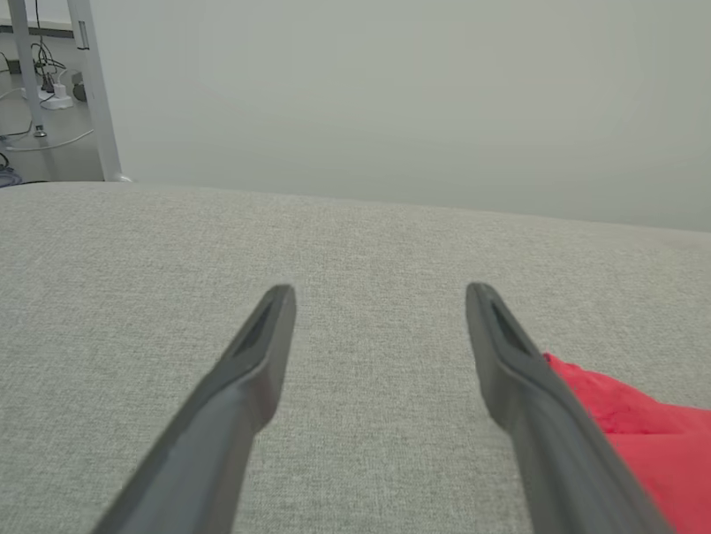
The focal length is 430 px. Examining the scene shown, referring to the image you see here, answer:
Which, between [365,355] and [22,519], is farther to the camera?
[365,355]

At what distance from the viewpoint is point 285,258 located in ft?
1.04

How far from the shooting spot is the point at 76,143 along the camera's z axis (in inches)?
53.53

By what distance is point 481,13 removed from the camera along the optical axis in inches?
21.13

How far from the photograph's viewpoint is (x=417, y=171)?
26.05 inches

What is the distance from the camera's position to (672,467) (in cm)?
18.0

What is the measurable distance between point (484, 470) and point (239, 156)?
1.881 ft

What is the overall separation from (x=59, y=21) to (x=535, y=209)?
3.00 m

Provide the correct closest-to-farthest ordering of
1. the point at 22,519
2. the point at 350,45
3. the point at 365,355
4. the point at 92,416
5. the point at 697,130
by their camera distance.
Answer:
the point at 22,519 < the point at 92,416 < the point at 365,355 < the point at 350,45 < the point at 697,130

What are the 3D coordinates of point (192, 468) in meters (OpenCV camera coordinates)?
(-0.024, 0.029, 0.062)

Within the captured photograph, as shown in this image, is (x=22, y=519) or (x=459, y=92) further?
(x=459, y=92)

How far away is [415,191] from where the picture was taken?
2.234 ft

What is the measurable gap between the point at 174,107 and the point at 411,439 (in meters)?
0.58

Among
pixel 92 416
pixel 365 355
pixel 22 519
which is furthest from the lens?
pixel 365 355

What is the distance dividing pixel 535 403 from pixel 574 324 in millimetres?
246

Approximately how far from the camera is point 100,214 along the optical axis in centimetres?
35.8

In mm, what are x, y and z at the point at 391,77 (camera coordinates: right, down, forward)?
(49, -258, 583)

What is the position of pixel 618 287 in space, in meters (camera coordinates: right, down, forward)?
(0.206, 0.016, 0.333)

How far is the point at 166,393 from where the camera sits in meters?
0.22

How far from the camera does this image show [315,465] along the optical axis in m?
0.19

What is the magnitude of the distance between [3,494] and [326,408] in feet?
0.46

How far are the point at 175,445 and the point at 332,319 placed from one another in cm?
20.6

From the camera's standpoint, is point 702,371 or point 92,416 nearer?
point 92,416
